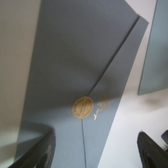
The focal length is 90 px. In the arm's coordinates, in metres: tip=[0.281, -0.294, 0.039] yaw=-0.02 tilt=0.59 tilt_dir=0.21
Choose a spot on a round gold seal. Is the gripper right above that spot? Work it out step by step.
Round gold seal: at (82, 107)
Going straight down, the gripper lands at: (86, 122)
Offset right in the picture ≈ -0.002 m
Offset up in the picture ≈ 0.021 m
Picture right, in the arm's axes = (cos(yaw), sin(yaw)) = (cos(-0.02), sin(-0.02)) = (1.000, -0.020)
Picture up, in the arm's axes = (-sin(yaw), cos(yaw)) = (0.020, 1.000)
Move = offset right × picture right + offset up × picture up = -0.002 × (1.000, -0.020) + 0.021 × (0.020, 1.000) = (-0.002, 0.021) m
New position = tip + move = (0.281, -0.294) + (-0.002, 0.021) = (0.279, -0.273) m
Distance to move = √((-0.002)² + 0.021²) = 0.021 m
Lined up (within 0.02 m)? 0.021 ≥ 0.02, so no
